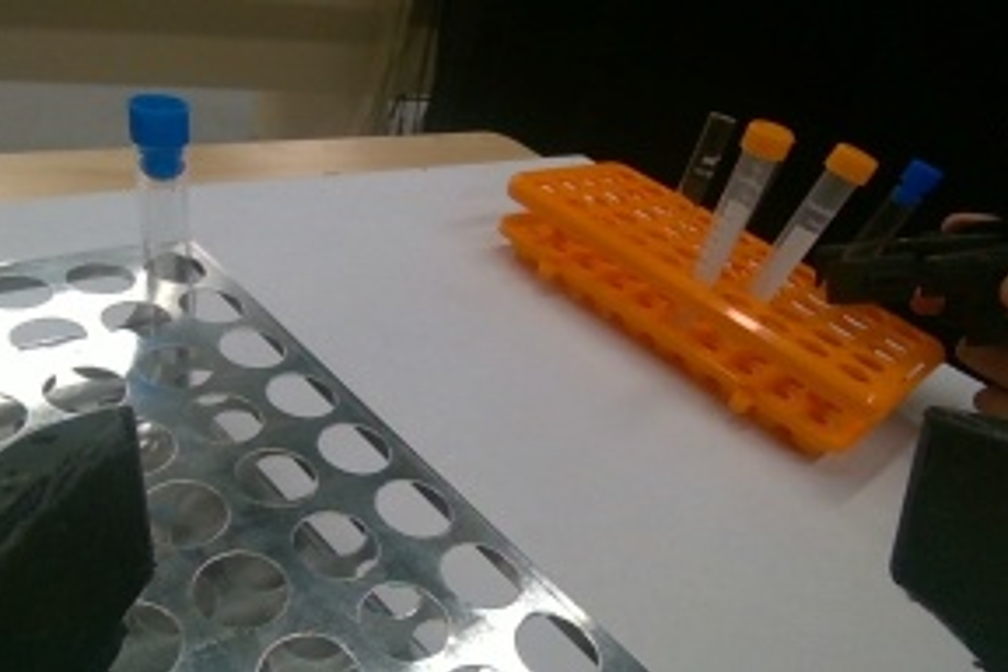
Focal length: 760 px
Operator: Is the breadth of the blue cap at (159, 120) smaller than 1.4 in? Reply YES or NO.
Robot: YES
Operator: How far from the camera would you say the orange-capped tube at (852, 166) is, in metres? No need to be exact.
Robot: 0.35 m
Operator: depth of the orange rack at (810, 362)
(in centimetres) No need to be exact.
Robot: 36 cm
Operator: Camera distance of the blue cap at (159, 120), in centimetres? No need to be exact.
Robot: 20 cm
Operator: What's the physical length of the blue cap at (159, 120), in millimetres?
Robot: 21 mm
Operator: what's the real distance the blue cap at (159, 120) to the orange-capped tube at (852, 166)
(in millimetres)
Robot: 312 mm
